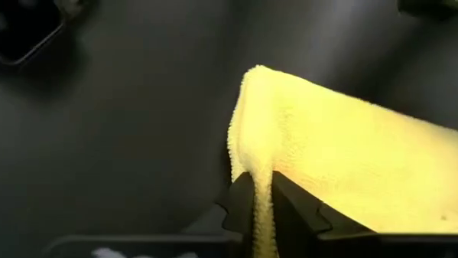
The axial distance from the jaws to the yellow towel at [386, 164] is 3 cm.
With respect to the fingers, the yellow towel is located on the right.
